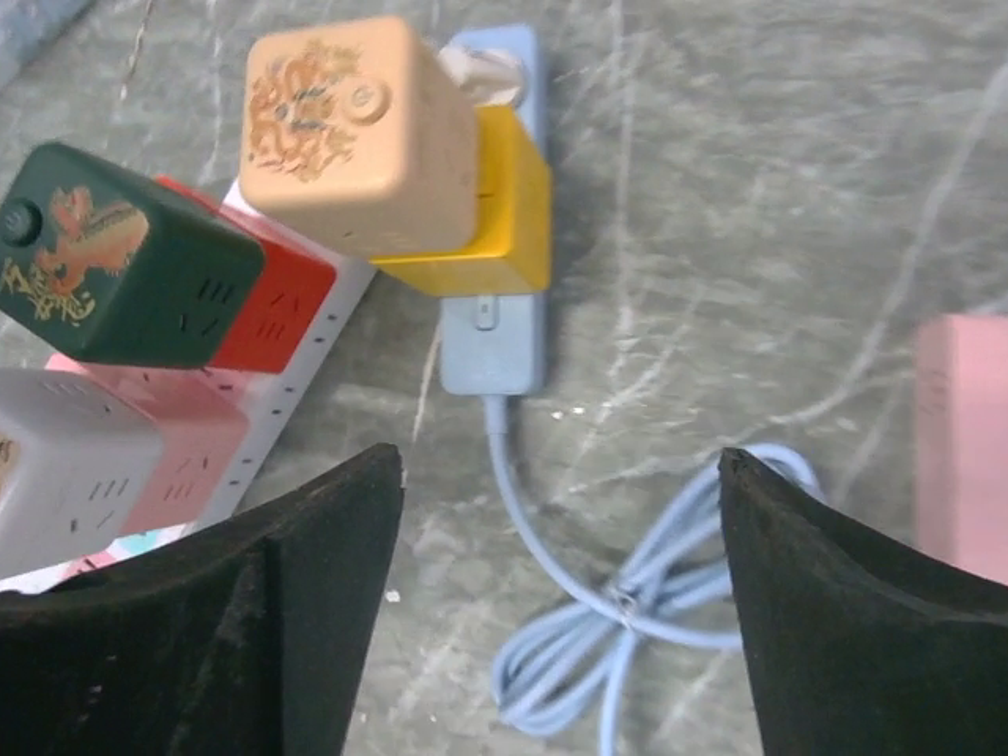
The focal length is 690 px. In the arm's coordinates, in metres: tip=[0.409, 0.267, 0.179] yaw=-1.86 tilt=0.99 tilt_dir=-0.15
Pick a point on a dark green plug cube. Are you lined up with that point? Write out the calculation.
Dark green plug cube: at (111, 266)
Where the gripper would land if lowered vertically: (654, 453)
Offset right in the picture ~ -0.149 m
Offset up in the picture ~ 0.059 m
Picture right, in the arm's axes = (cos(yaw), sin(yaw)) = (cos(-1.86), sin(-1.86)) = (-0.285, -0.958)
Picture up, in the arm's axes = (-sin(yaw), cos(yaw)) = (0.958, -0.285)
Move = offset right * picture right + offset up * picture up = -0.149 * (-0.285, -0.958) + 0.059 * (0.958, -0.285) = (0.099, 0.126) m
New position = tip + move = (0.409, 0.267) + (0.099, 0.126) = (0.508, 0.393) m
Length of the move = sqrt(0.099**2 + 0.126**2) = 0.160 m
Lined up (within 0.02 m)? 0.160 >= 0.02, so no
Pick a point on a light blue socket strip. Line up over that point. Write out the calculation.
Light blue socket strip: at (495, 363)
Where the gripper would land if lowered vertically: (654, 453)
Offset right in the picture ~ -0.068 m
Offset up in the picture ~ 0.041 m
Picture right, in the arm's axes = (cos(yaw), sin(yaw)) = (cos(-1.86), sin(-1.86)) = (-0.285, -0.958)
Picture up, in the arm's axes = (-sin(yaw), cos(yaw)) = (0.958, -0.285)
Move = offset right * picture right + offset up * picture up = -0.068 * (-0.285, -0.958) + 0.041 * (0.958, -0.285) = (0.059, 0.053) m
New position = tip + move = (0.409, 0.267) + (0.059, 0.053) = (0.468, 0.320) m
Length of the move = sqrt(0.059**2 + 0.053**2) = 0.079 m
Lined up already (within 0.02 m)? 0.079 >= 0.02, so no
